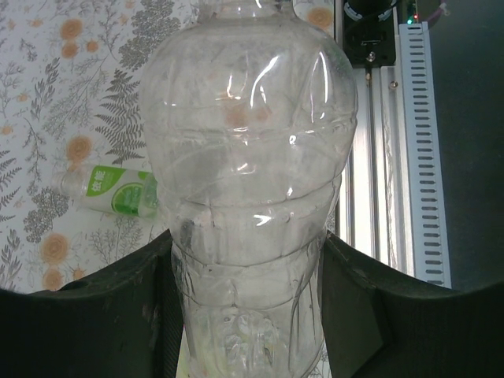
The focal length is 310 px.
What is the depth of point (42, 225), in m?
0.433
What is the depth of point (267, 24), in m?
0.074
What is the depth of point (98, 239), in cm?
42.0
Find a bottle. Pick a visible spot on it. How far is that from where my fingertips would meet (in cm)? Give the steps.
Where the fingertips would meet: at (251, 228), depth ≈ 14.9 cm
Bottle: at (102, 188), depth ≈ 37.4 cm
Forward = object depth − fingertip depth = 37.4 − 14.9 = 22.5 cm
Right of the fingertips ≈ -18.0 cm
Down from the fingertips ≈ -2.0 cm
Total distance = √(forward² + right² + down²) = √(22.5² + (-18.0)² + (-2.0)²) = 28.9 cm
